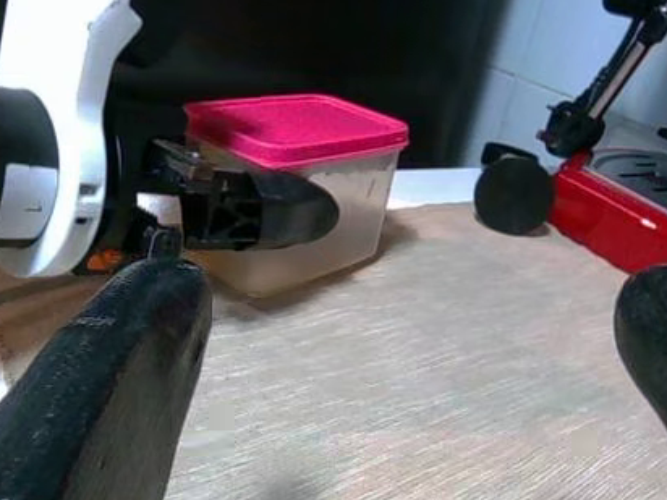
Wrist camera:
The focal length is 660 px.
Input: What's farther from the viewpoint: pixel x=646, y=167 or pixel x=106, y=91?
Output: pixel x=646, y=167
Input: depth from camera for pixel x=246, y=348
I need it in cm.
Output: 25.5 cm
Input: What distance is pixel x=230, y=225 from the camera at, in cm?
Output: 23.1 cm
Input: Please tell me the depth of pixel x=10, y=309 as seen from the camera. I need it in cm.
Output: 25.1 cm
Input: What's the distance to pixel x=599, y=219 from the camera position, in cm?
Output: 39.8 cm
Input: Camera distance of pixel x=256, y=287, in cm?
Output: 28.1 cm
Input: How far do you reckon pixel x=230, y=225 is from pixel x=106, y=91, in cm?
Output: 6.3 cm
